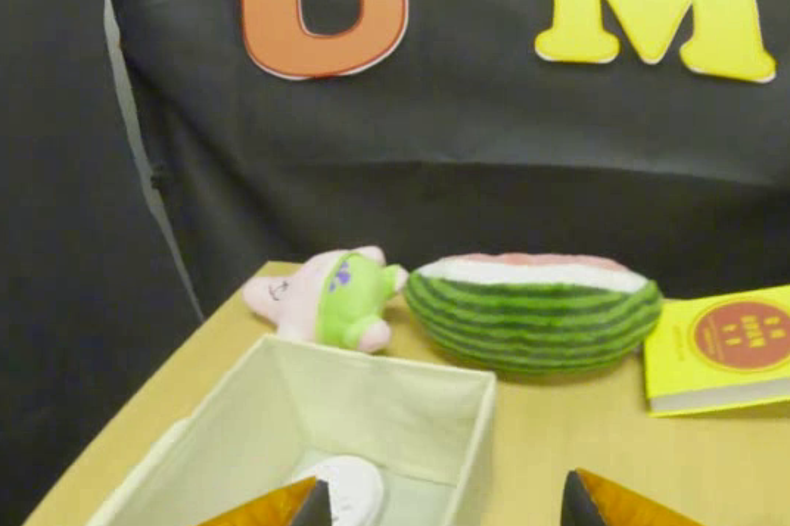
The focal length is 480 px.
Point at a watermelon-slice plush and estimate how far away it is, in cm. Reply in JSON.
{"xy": [522, 313], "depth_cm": 46.3}
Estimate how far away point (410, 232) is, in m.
0.753
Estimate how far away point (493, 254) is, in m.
0.745
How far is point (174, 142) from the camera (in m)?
0.733
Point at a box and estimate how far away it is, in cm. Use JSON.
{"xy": [311, 401], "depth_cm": 36.3}
